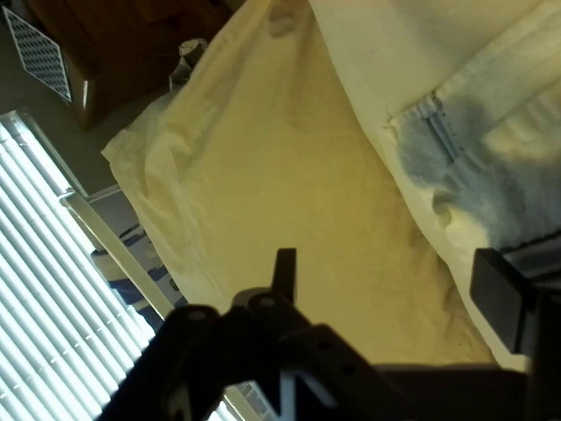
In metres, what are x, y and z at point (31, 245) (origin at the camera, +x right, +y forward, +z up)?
(-0.938, 1.684, -0.132)

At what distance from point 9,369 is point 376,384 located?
6.141 ft

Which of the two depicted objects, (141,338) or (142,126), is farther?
(141,338)

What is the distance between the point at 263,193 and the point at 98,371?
1.650 m

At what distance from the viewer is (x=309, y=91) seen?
1.015ft

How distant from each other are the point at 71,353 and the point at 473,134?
72.88 inches

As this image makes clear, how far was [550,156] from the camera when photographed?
4.84 inches

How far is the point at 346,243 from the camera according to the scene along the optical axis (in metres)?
0.324

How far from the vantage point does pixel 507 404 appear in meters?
0.082

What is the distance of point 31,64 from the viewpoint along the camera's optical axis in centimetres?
164.6

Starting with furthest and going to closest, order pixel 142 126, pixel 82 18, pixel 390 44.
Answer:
1. pixel 82 18
2. pixel 142 126
3. pixel 390 44

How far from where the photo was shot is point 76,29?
151.7 centimetres

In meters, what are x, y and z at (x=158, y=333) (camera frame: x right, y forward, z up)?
(-0.030, 0.107, -0.030)

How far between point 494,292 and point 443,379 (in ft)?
0.218

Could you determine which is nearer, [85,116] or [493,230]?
[493,230]

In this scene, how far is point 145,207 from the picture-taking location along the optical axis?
53.5cm

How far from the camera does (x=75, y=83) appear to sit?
1571mm

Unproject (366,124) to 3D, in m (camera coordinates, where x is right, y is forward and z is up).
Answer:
(0.049, 0.243, 0.049)

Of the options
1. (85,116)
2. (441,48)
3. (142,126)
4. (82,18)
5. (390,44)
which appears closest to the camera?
(441,48)

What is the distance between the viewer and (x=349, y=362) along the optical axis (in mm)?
88

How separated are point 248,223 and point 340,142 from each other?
0.121m

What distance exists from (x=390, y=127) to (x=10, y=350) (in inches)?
71.01

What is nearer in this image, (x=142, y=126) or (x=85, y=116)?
(x=142, y=126)
